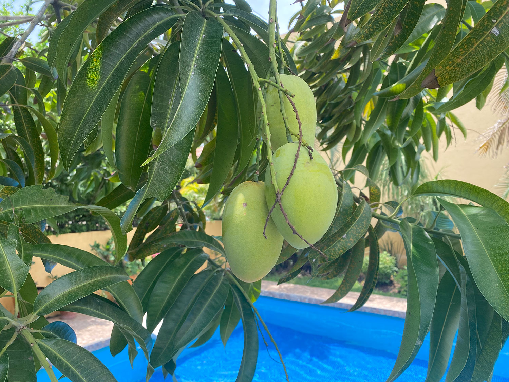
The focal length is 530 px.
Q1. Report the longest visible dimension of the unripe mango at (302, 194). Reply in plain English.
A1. That's around 11.6 cm.

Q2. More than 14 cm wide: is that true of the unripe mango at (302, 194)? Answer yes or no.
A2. No

